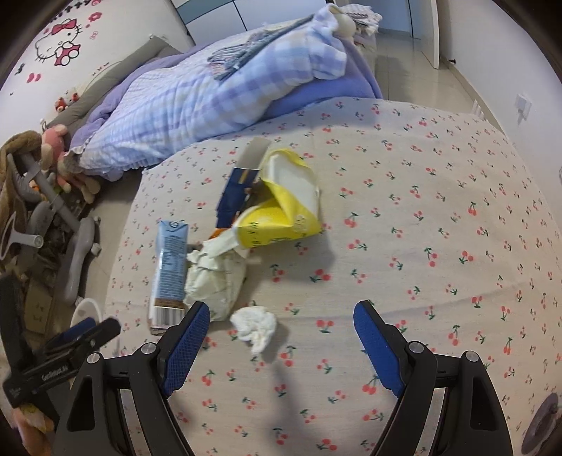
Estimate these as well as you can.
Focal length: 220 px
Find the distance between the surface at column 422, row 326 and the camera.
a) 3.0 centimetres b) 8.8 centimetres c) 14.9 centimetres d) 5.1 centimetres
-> c)
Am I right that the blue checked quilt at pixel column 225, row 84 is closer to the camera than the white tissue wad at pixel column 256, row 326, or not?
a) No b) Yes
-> a)
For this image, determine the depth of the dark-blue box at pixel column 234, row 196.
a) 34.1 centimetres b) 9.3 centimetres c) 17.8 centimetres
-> c)
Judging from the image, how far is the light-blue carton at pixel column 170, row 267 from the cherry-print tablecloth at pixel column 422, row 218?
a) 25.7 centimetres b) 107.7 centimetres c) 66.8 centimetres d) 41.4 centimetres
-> a)
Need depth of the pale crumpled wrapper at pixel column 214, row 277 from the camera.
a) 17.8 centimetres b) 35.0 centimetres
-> a)
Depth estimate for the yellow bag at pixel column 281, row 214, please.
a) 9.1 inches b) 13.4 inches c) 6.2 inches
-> c)
